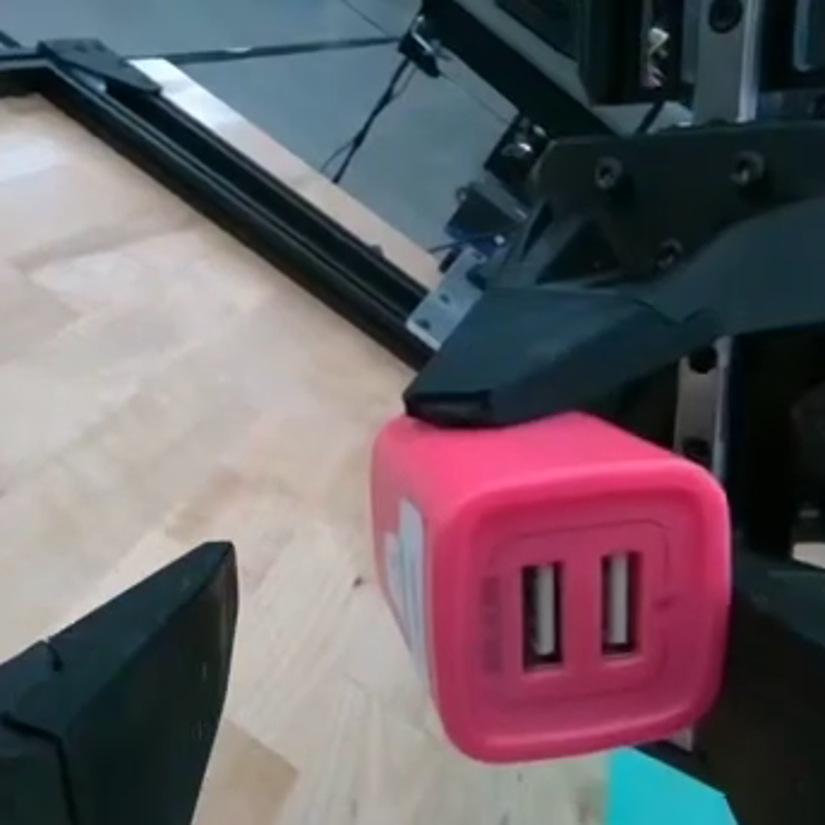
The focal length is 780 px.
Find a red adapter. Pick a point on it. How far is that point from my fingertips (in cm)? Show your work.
Where the fingertips would meet: at (440, 566), depth ≈ 11.0 cm
Red adapter: at (550, 528), depth ≈ 8.0 cm
Ahead = object depth − fingertip depth = 8.0 − 11.0 = -3.0 cm
Right of the fingertips ≈ 0.9 cm
Down from the fingertips ≈ -0.9 cm
Straight-line distance = √(ahead² + right² + down²) = √((-3.0)² + 0.9² + (-0.9)²) = 3.3 cm
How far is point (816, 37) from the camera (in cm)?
13.3
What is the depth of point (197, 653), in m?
0.088
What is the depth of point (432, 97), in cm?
393.6
